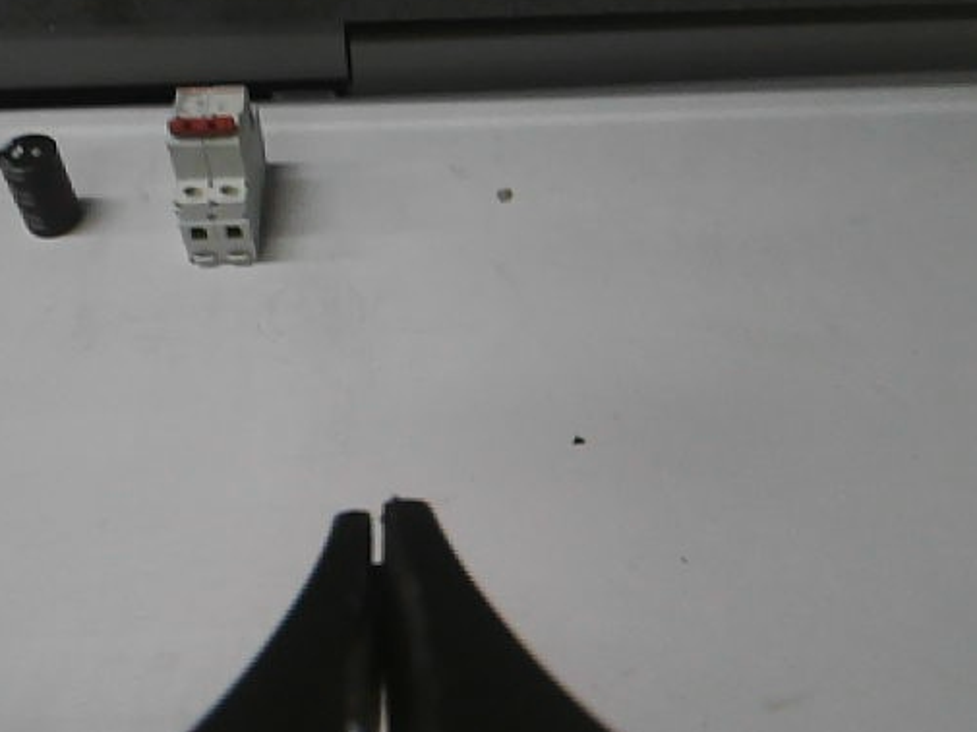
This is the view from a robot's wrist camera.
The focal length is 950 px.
The black cylinder — real length? No need to be exact. Tell me briefly. Answer: Maybe 53 millimetres.
Judging by the image, how wide do you think the black cylinder is? No need to be exact. Tell me briefly. Answer: roughly 28 millimetres
